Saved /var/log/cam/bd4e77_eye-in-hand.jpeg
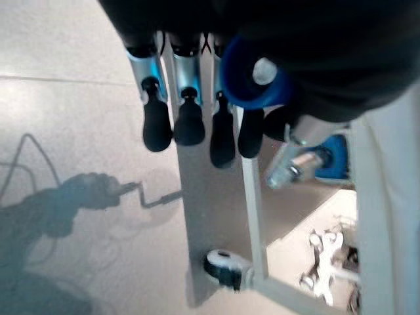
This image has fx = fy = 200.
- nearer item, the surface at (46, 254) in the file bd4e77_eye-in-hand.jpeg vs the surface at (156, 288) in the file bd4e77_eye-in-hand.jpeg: The surface at (46, 254) in the file bd4e77_eye-in-hand.jpeg.
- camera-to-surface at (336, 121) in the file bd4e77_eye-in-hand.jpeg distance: 7.8 cm.
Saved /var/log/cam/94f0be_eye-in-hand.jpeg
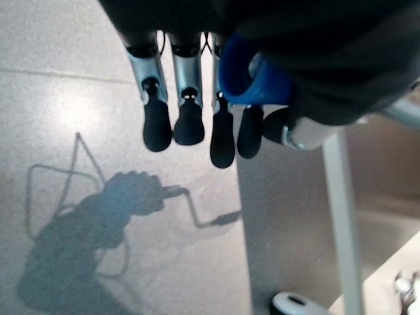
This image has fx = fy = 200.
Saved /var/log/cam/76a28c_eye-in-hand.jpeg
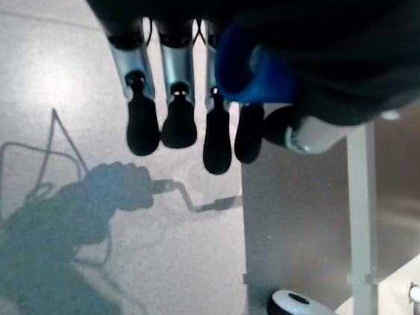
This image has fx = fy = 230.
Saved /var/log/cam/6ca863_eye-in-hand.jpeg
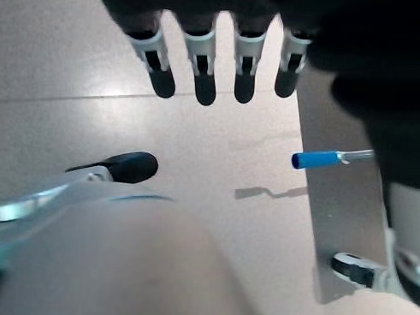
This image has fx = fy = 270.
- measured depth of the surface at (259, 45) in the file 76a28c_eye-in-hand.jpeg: 7.1 cm.
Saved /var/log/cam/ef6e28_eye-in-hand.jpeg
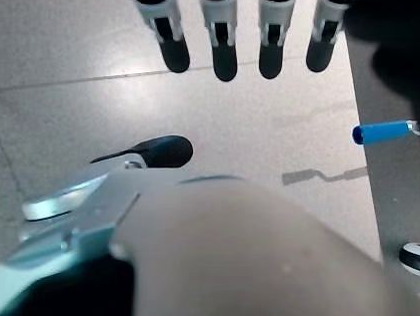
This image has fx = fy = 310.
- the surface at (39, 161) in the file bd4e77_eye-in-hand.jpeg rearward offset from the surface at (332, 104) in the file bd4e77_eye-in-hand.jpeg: 31.9 cm.
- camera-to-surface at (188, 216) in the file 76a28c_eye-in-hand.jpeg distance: 41.1 cm.
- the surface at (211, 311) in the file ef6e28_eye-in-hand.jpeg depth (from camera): 7.3 cm.
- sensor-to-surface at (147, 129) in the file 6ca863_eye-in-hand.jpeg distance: 64.5 cm.
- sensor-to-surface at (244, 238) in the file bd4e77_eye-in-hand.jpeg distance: 75.2 cm.
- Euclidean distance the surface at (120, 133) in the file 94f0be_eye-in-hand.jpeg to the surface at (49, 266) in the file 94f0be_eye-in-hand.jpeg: 23.3 cm.
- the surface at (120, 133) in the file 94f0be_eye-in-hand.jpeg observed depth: 37.0 cm.
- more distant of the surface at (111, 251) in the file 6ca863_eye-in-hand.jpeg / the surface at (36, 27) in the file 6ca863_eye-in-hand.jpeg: The surface at (36, 27) in the file 6ca863_eye-in-hand.jpeg.
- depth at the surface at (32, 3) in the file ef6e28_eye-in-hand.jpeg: 61.3 cm.
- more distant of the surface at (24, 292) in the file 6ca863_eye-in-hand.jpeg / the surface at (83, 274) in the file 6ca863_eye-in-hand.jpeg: The surface at (83, 274) in the file 6ca863_eye-in-hand.jpeg.
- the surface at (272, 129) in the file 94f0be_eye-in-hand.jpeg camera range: 10.7 cm.
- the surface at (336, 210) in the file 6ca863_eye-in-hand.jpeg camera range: 76.0 cm.
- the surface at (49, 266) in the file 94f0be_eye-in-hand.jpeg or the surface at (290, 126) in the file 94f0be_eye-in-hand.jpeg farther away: The surface at (49, 266) in the file 94f0be_eye-in-hand.jpeg.
